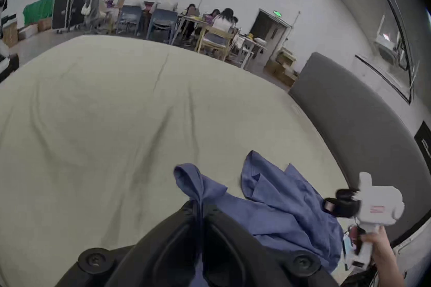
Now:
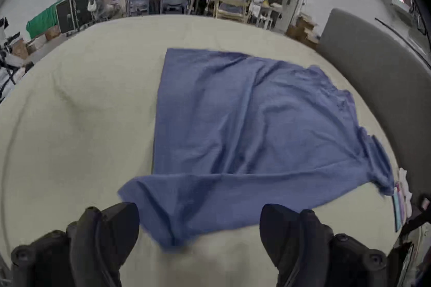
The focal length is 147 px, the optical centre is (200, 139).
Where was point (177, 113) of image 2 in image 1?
[135, 179]
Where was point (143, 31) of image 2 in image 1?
[122, 63]
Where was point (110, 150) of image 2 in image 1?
[83, 204]
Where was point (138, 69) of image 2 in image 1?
[108, 120]
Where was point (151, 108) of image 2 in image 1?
[115, 169]
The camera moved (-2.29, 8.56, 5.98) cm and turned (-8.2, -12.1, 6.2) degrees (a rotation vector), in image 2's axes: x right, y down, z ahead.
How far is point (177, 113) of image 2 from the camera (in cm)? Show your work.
Same point in image 1: (135, 179)
Lens distortion: too large to triangulate
Depth by eye ≈ 21.8 cm
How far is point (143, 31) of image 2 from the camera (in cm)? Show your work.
Same point in image 1: (122, 63)
Lens distortion: too large to triangulate
Depth by eye ≈ 49.4 cm
